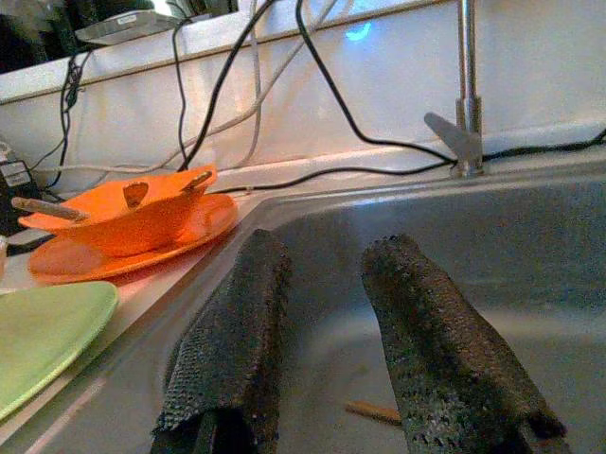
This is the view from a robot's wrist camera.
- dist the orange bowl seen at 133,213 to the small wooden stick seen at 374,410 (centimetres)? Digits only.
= 29.5
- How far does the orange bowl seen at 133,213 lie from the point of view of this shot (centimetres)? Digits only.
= 33.7
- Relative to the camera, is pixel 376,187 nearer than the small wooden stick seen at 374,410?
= no
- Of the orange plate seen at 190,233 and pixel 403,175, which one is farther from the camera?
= pixel 403,175
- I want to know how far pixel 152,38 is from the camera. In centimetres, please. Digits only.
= 50.5
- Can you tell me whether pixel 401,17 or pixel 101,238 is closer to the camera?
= pixel 101,238
